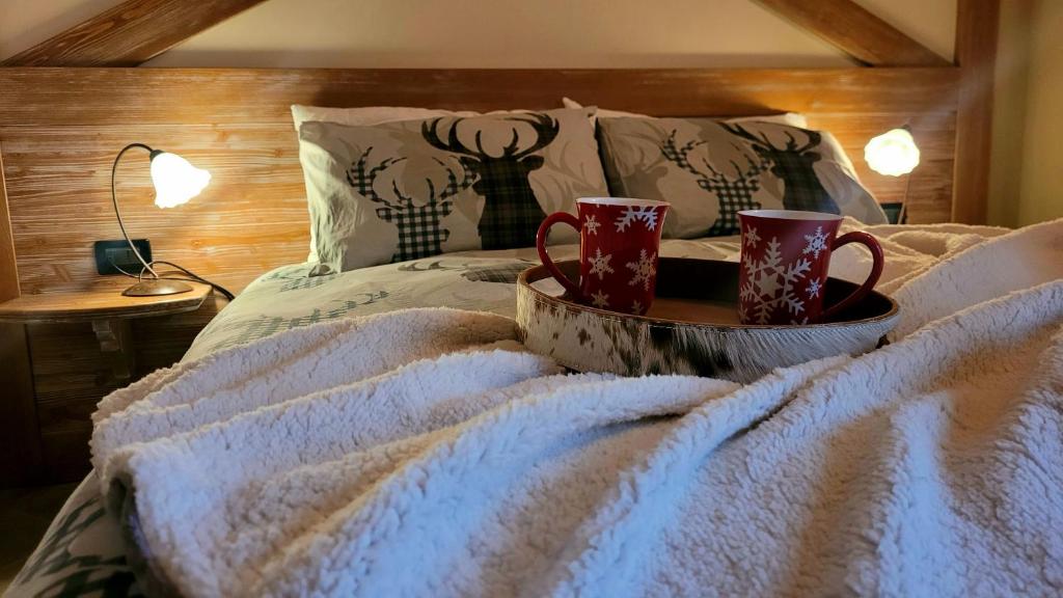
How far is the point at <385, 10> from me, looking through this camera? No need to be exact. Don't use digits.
Two hundred thirty centimetres.
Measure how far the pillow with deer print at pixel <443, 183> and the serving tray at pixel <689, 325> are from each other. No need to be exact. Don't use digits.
One hundred one centimetres.
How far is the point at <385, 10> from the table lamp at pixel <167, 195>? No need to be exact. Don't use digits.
Sixty-seven centimetres.
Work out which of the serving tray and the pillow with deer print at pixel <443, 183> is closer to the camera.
The serving tray.
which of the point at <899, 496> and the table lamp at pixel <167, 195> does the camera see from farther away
The table lamp at pixel <167, 195>.
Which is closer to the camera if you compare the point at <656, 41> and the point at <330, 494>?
The point at <330, 494>.
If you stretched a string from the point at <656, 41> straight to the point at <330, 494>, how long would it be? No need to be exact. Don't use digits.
One hundred ninety-four centimetres.
